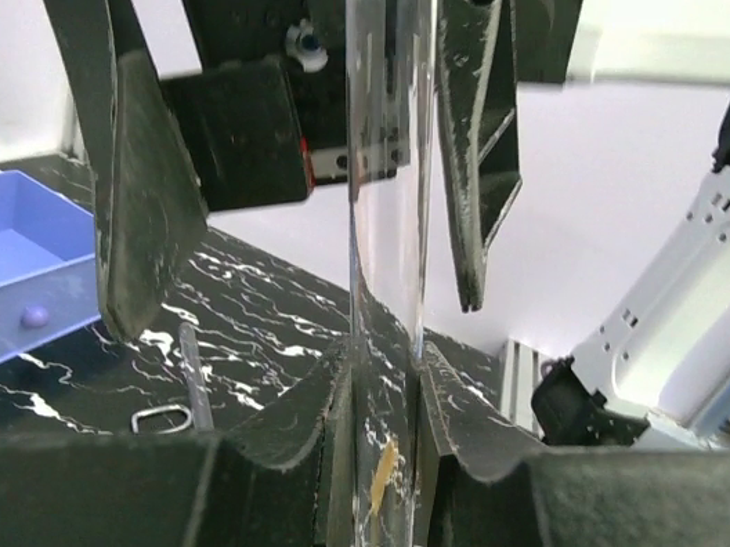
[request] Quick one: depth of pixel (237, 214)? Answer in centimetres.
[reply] Around 80.8 centimetres.
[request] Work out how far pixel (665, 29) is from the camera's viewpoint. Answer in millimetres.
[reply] About 264 millimetres from the camera.
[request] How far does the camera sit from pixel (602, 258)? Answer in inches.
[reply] It's roughly 28.1 inches from the lens.
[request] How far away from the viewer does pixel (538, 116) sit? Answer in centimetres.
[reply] 66.8 centimetres from the camera.
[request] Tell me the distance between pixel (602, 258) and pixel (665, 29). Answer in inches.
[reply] My estimate is 19.4 inches.
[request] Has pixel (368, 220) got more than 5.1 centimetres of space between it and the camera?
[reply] yes
